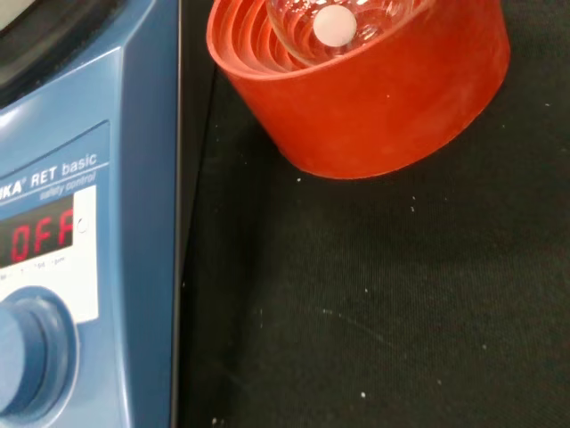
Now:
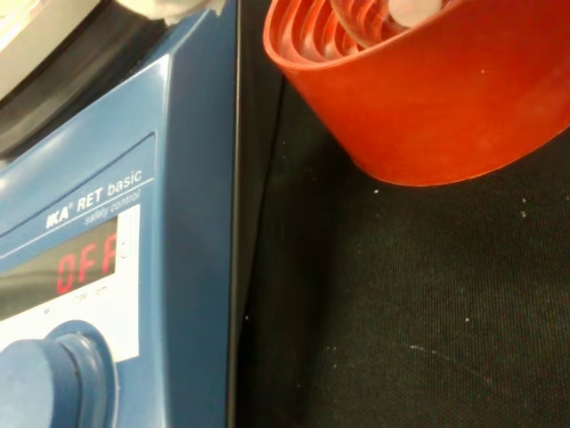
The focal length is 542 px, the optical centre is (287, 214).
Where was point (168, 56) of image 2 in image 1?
[120, 48]
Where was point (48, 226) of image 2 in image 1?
[1, 197]
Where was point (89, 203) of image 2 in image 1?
[43, 180]
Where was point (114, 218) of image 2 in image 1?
[70, 195]
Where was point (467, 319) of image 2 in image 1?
[366, 290]
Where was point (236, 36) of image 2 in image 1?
[178, 27]
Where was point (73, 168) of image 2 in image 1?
[24, 146]
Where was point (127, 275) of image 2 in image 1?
[85, 249]
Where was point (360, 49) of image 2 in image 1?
[291, 58]
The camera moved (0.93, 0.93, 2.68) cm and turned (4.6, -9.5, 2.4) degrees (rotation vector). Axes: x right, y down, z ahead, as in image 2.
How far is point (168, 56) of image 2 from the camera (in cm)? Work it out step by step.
Same point in image 1: (120, 48)
Lens distortion: small
Corrected for the turn = (120, 48) rotated by (-4.6, 9.5, -2.4) degrees = (211, 105)
Parallax in y = 105 − 56 = 49 px
Pixels from centre = 105 − 214 = -109 px
Depth = (focal length × move down − pixels from centre × move ahead) / parallax = (542 × 0.93 − (-109) × 2.68) / 49 = (504.06 − (-292.12)) / 49 = 796.18 / 49 = 16.2 cm
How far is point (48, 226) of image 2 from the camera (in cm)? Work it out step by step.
Same point in image 1: (1, 197)
Lens distortion: small
Corrected for the turn = (1, 197) rotated by (-4.6, 9.5, -2.4) degrees = (108, 250)
Parallax in x = 108 − 48 = 60 px
Pixels from centre = 108 − 287 = -179 px
Depth = (focal length × move right − pixels from centre × move ahead) / parallax = (542 × 0.93 − (-179) × 2.68) / 60 = (504.06 − (-479.72)) / 60 = 983.78 / 60 = 16.4 cm
